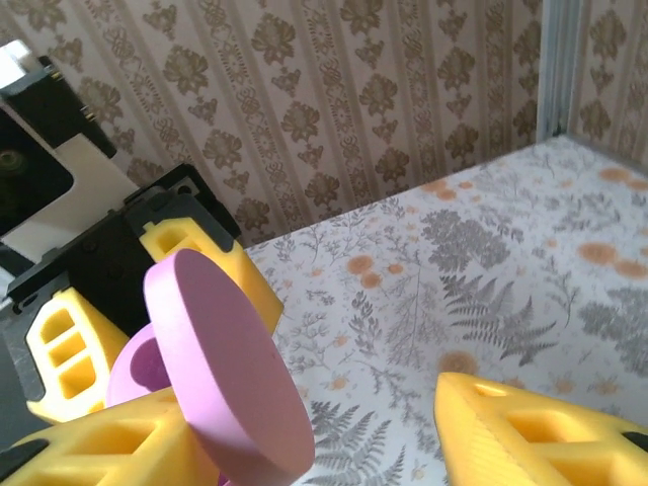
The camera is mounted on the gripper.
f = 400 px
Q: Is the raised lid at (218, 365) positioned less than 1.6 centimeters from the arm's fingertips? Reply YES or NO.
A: NO.
